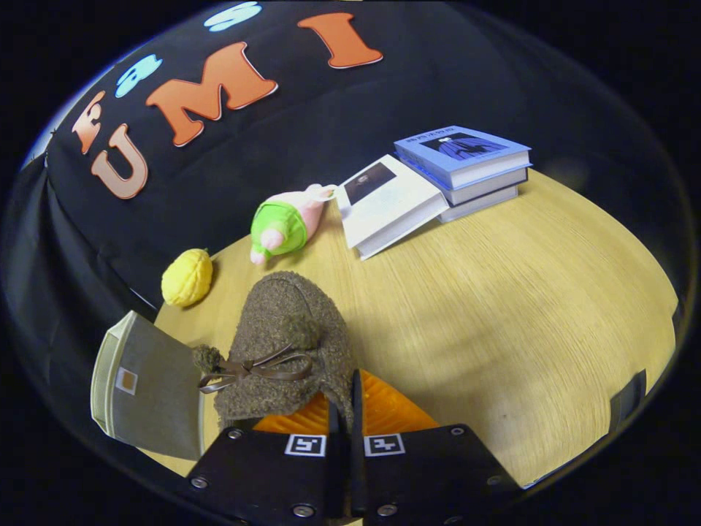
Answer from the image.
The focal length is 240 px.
Query: Checking: how far is the pale wooden table located at column 493, row 307 from my camera right now? Answer in a sentence.
Result: It's 229 mm away.
Query: distance from camera to the black cloth wall located at column 311, row 124? Tell me briefly.
Result: Somewhere near 538 mm.
Query: Can you tell how far pixel column 337, row 101 is from the camera? Tell me briefly.
Result: Somewhere near 497 mm.
Query: From where the camera stands, is pixel column 353, row 391 or the yellow knobbly ball located at column 187, row 277 closer? Answer in a sentence.
Result: I'd say pixel column 353, row 391.
Query: How far is pixel column 283, row 134 from where the picture was taken? Answer in a sentence.
Result: It's 550 mm away.
Query: Tell me the distance from the viewpoint to pixel column 339, row 101. Answer in a sentence.
Result: I'd estimate 499 mm.
Query: Range to pixel column 315, row 105? Tell me briefly.
Result: About 501 mm.
